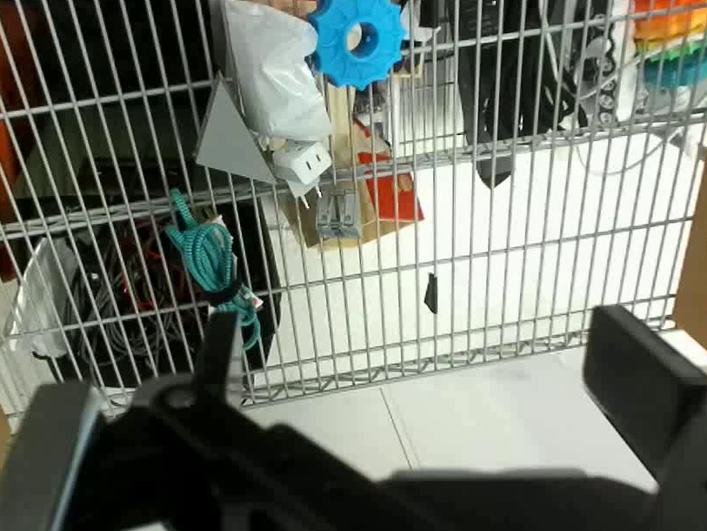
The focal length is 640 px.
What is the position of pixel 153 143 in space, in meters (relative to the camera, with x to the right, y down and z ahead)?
(-0.183, -0.112, 0.571)

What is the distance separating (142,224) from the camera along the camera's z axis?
628mm

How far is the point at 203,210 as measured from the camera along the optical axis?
2.022 ft

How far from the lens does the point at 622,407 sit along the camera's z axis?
0.149m

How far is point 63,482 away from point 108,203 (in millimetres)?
577

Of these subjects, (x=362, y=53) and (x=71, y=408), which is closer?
(x=71, y=408)

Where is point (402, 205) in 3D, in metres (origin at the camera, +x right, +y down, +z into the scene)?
(0.064, -0.080, 0.869)

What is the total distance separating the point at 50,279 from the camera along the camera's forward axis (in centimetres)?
67.5

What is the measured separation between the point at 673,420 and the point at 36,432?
11.8 cm

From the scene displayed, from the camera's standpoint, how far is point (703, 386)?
0.126 m

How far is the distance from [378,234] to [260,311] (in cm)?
20.1

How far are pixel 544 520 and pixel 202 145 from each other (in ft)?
1.615

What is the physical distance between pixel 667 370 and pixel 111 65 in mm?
515

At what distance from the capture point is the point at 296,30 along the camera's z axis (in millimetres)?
483

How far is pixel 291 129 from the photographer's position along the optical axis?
536 millimetres

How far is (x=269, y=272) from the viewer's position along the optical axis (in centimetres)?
73.2

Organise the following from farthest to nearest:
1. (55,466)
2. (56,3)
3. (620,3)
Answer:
1. (620,3)
2. (56,3)
3. (55,466)

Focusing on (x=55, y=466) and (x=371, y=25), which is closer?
(x=55, y=466)

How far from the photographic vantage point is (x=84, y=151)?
0.599 meters

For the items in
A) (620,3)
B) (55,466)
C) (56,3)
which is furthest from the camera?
(620,3)

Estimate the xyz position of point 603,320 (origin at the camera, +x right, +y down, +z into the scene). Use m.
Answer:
(0.059, 0.013, 0.157)

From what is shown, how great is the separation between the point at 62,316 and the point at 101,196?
184 millimetres
